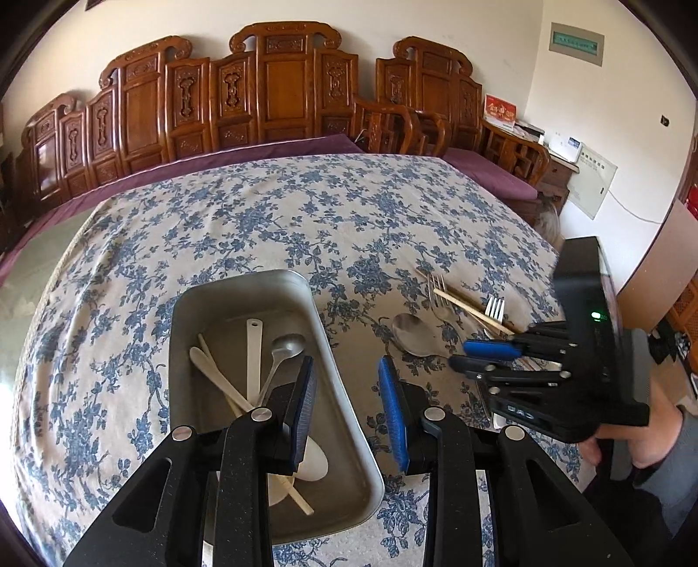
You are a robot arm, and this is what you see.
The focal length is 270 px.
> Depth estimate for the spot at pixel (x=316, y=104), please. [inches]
I'd say 39.9 inches.
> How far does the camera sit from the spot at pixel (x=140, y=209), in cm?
40.6 centimetres, roughly.
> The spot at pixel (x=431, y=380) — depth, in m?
0.232 metres or so.
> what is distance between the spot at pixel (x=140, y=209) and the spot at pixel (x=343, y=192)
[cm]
approx 42.2 centimetres
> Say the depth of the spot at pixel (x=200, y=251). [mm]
Roughly 323 millimetres from the viewpoint.
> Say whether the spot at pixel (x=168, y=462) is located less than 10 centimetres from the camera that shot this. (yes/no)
yes
